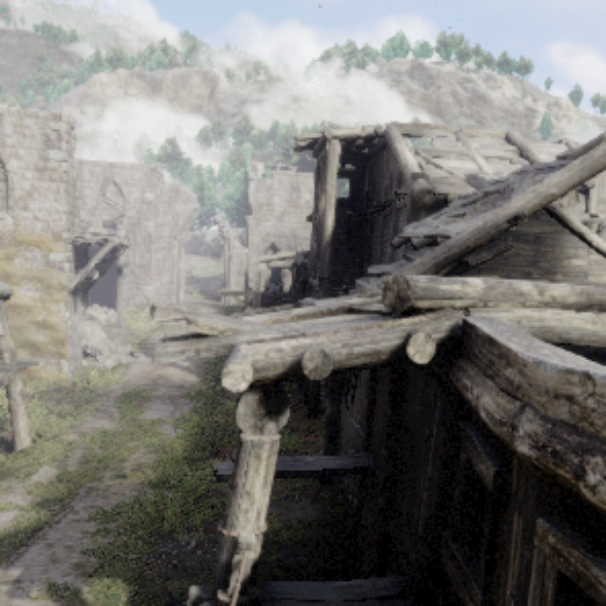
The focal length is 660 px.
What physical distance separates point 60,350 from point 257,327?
2418 cm

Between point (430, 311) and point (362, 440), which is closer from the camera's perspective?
point (430, 311)

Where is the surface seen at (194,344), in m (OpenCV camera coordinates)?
(-1.17, 0.49, 7.65)

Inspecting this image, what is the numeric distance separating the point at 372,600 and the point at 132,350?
106 feet

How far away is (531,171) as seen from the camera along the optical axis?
14.6 m

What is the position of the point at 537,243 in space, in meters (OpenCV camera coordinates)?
(6.17, -1.55, 16.64)

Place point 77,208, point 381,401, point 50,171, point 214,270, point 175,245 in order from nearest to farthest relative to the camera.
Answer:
point 381,401, point 50,171, point 77,208, point 175,245, point 214,270

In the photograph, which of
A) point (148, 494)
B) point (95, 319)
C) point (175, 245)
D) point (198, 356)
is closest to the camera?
point (198, 356)

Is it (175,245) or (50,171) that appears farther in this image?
(175,245)

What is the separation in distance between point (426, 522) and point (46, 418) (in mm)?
19967

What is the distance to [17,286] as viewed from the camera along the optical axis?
98.3 feet

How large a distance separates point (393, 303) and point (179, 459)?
45.4ft

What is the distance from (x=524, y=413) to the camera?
15.5ft

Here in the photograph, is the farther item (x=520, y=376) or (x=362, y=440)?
(x=362, y=440)

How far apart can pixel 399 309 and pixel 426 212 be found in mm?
13449

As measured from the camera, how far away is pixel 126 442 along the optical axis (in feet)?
69.3

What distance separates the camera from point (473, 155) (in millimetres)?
22456

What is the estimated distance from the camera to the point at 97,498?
53.6ft

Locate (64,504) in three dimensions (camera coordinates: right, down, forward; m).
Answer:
(-5.39, 4.72, 16.00)

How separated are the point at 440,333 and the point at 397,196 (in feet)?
52.0

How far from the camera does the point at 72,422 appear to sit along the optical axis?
23.8 meters

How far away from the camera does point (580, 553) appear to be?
350 cm

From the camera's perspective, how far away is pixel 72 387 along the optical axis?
29556 mm
